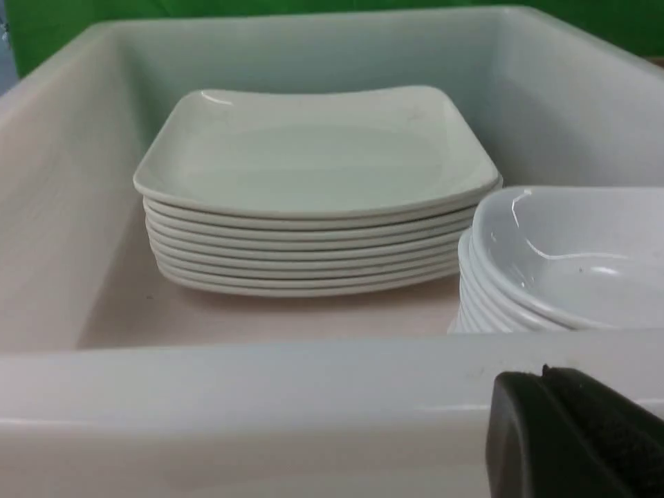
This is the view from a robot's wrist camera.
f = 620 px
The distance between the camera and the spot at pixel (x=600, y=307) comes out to twenty-seven centimetres.
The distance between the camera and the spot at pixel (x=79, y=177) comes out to forty centimetres.
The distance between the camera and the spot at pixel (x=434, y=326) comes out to thirty-nine centimetres.
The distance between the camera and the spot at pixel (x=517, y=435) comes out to ten centimetres.
